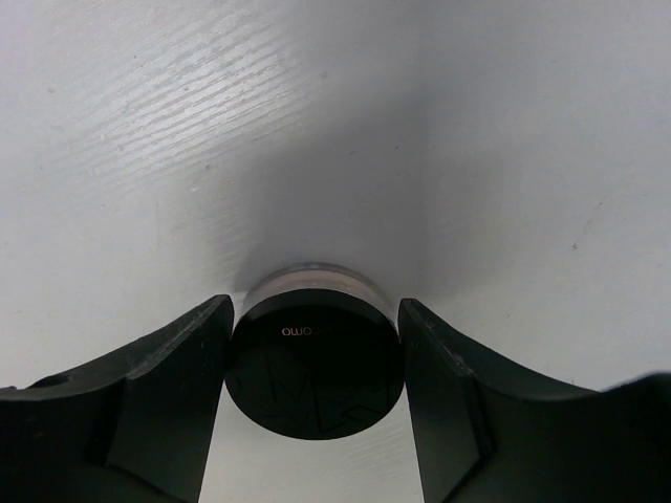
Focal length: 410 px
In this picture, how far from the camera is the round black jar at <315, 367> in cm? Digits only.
13.7

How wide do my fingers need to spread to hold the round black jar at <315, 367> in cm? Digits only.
5.8

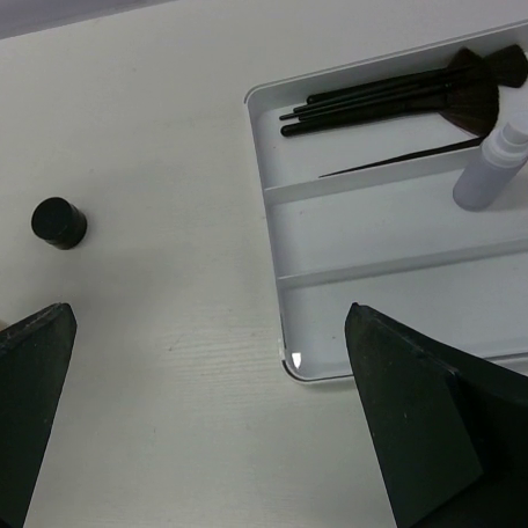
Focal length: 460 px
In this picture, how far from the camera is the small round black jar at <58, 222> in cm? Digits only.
43.6

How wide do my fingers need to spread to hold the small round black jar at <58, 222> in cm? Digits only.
5.4

